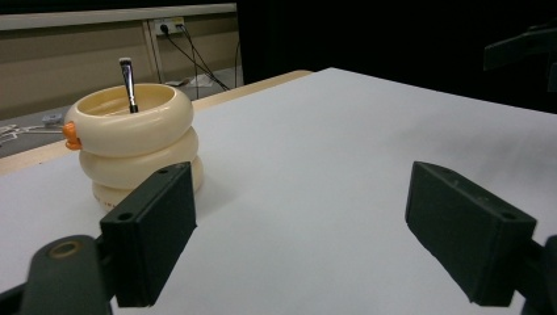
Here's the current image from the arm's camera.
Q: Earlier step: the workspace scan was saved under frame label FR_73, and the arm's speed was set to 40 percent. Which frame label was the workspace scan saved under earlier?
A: FR_73
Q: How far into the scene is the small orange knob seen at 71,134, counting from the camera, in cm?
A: 21.3 centimeters
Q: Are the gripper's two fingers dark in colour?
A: Yes, they are.
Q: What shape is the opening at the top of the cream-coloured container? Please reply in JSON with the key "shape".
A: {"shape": "round"}
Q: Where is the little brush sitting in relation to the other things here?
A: The brush is standing in the cream-coloured container.
